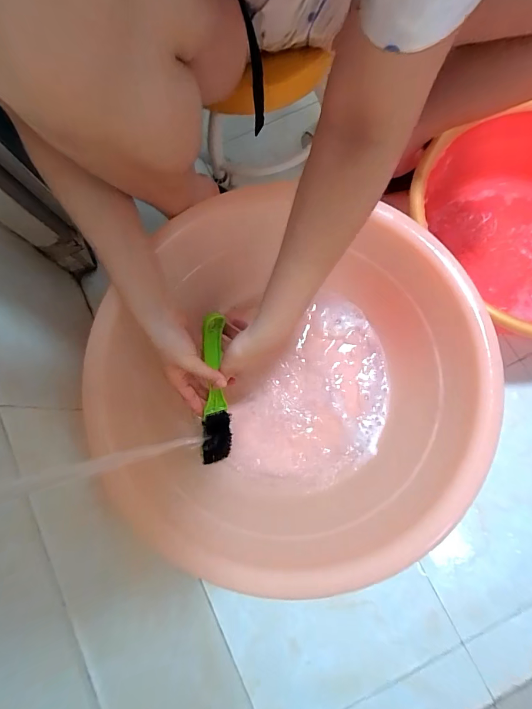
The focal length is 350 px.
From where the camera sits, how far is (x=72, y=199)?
1.115ft

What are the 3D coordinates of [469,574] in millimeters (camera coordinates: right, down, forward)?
(295, 320, 506)

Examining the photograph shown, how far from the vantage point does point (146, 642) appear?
33.8 cm

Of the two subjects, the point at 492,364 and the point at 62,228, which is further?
the point at 62,228

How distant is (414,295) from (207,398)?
0.310 meters

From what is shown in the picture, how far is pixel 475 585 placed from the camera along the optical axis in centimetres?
50.2

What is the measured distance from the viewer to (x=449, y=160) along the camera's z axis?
0.566 m

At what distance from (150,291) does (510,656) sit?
671 mm

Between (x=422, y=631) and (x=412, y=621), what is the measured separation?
0.66 inches

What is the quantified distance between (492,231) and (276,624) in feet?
2.417

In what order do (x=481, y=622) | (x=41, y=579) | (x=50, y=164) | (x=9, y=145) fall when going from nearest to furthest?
(x=41, y=579)
(x=50, y=164)
(x=9, y=145)
(x=481, y=622)

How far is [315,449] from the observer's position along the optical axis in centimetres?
53.9

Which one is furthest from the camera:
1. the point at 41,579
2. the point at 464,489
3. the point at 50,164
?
the point at 464,489

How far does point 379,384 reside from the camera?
551 mm

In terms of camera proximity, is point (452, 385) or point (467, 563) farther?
point (467, 563)

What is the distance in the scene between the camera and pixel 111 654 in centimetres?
28.8

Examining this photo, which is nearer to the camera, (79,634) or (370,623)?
(79,634)

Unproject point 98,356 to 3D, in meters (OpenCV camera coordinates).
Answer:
(-0.195, 0.002, 0.405)

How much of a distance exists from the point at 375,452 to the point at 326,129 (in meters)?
0.431

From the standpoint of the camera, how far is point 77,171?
1.105 feet

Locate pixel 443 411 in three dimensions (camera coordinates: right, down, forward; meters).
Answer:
(0.220, 0.070, 0.432)

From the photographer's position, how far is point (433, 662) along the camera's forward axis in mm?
479

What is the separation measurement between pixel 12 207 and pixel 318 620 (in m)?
0.702
